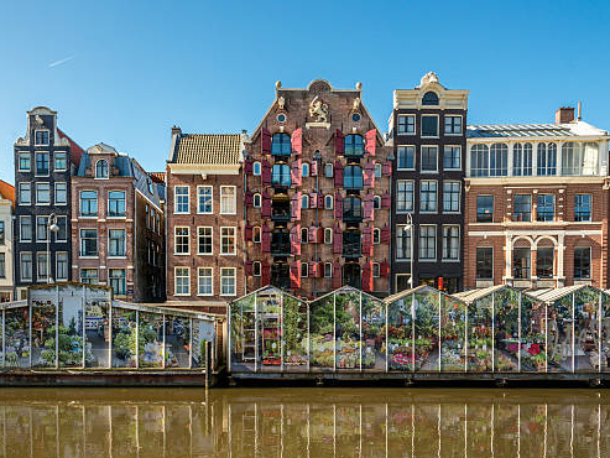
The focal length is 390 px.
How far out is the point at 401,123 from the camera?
3244 cm

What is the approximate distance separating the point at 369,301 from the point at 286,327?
15.1 feet

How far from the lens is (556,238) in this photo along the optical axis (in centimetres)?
3210

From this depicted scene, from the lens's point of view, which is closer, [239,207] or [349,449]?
[349,449]

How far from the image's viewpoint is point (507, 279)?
31631 millimetres

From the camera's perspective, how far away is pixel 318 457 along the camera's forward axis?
1344 centimetres

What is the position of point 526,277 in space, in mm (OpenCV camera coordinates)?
(17712, 3920, 31942)

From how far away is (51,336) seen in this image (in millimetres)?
20432

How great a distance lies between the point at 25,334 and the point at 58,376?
2.87 metres

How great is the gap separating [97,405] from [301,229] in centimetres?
1837

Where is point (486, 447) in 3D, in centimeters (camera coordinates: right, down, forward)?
(663, 797, 1446)

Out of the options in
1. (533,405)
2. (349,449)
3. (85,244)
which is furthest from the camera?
(85,244)

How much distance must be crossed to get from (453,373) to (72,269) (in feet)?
92.6

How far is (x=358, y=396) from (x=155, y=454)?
10.2 m

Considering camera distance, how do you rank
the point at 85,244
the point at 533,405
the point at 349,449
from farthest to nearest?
the point at 85,244 → the point at 533,405 → the point at 349,449

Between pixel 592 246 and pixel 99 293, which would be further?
pixel 592 246

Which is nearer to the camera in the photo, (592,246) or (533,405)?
(533,405)

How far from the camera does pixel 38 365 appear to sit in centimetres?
2040

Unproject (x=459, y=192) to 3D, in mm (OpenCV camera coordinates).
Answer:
(12523, -2953, 32273)

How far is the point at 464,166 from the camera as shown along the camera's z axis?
106ft

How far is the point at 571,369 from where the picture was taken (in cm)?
2085

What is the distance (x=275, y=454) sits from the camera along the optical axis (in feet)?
44.4

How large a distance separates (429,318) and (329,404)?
6881mm
